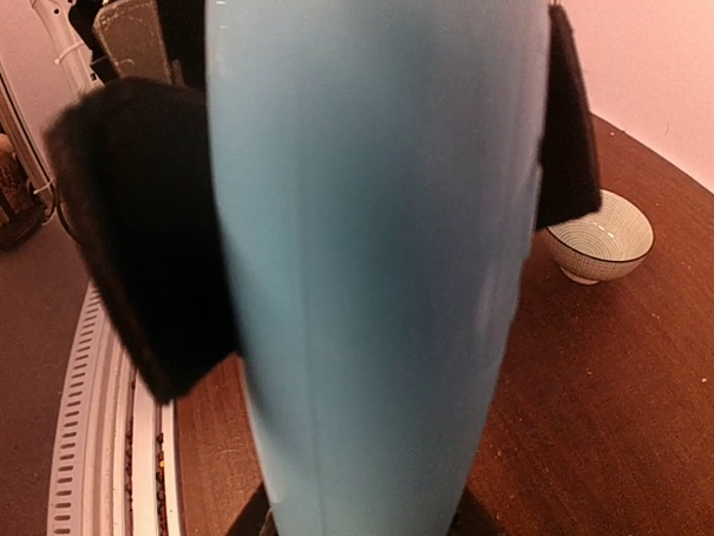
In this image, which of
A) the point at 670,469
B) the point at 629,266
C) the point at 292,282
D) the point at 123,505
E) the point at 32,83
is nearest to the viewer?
the point at 292,282

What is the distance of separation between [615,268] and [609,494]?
6.74 inches

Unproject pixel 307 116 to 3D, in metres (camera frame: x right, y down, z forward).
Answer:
(-0.004, -0.014, 0.034)

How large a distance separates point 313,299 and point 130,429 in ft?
1.07

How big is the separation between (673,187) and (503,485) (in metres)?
0.47

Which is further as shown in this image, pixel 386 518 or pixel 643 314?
pixel 643 314

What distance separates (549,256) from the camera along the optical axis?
36.2 cm

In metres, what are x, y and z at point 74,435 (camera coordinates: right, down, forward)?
(-0.246, 0.146, 0.268)

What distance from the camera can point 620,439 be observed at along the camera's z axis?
22.3 centimetres

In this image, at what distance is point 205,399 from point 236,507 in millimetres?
95

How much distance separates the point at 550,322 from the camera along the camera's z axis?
307 mm

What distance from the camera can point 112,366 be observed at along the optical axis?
1.056ft

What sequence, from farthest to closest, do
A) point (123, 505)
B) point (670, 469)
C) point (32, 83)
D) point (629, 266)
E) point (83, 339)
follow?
point (32, 83)
point (83, 339)
point (629, 266)
point (123, 505)
point (670, 469)

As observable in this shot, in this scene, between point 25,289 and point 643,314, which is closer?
point 643,314

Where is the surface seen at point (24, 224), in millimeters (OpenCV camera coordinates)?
(-591, -76, 538)

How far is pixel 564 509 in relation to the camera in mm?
199

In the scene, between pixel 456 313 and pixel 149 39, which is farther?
pixel 149 39

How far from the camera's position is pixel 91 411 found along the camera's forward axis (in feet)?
0.94

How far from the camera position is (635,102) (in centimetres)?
53.1

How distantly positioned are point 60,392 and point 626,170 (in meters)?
0.73

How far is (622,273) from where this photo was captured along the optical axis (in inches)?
11.06

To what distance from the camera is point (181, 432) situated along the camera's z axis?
0.892 ft

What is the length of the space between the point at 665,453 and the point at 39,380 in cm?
55.9
